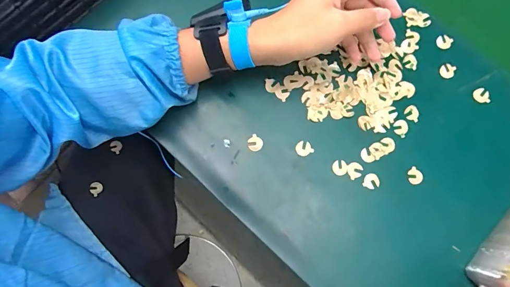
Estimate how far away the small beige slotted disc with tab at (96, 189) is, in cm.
51.2
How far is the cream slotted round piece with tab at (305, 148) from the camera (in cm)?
40.7
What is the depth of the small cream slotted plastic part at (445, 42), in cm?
43.8
